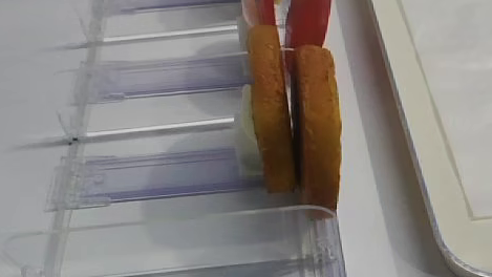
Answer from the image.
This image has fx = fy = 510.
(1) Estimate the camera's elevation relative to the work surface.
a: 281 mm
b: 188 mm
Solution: a
